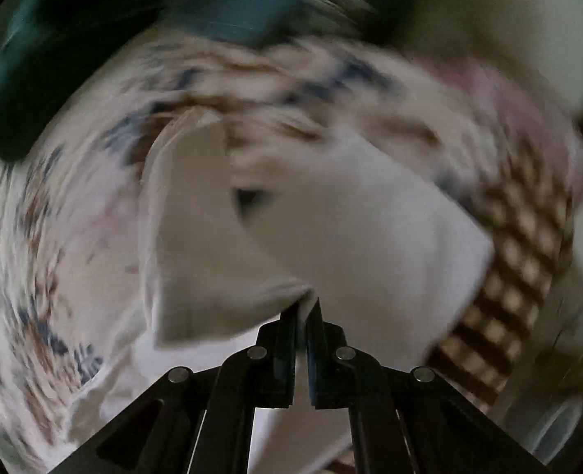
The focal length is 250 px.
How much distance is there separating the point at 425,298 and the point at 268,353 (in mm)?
107

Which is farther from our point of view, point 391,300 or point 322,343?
point 391,300

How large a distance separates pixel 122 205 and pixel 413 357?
0.758ft

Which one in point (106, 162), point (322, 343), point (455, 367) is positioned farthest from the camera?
point (106, 162)

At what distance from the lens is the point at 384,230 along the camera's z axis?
0.15m

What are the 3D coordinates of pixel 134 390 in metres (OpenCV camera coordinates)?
(-0.117, 0.112, 0.135)

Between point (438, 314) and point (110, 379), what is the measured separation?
0.802 ft

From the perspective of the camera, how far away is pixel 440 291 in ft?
0.44

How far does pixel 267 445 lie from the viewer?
12.2 cm

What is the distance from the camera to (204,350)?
0.14m

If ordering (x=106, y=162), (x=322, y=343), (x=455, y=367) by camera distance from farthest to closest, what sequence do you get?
(x=106, y=162)
(x=455, y=367)
(x=322, y=343)

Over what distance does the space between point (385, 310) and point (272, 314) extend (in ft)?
0.24

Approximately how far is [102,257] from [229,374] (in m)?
0.17

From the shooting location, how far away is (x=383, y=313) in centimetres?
13.6

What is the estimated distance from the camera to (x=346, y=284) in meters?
0.14

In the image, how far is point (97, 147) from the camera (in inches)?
7.04

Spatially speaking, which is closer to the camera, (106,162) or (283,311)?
(283,311)

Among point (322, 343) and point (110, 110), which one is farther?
point (110, 110)

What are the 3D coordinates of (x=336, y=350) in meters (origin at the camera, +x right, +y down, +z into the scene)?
(0.014, 0.036, 0.074)

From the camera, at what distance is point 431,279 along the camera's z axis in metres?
0.14

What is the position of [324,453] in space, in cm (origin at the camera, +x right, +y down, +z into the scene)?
(1.9, 13.9, 11.7)

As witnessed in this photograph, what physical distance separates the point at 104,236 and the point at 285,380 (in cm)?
18.2

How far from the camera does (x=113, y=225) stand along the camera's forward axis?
0.16 m
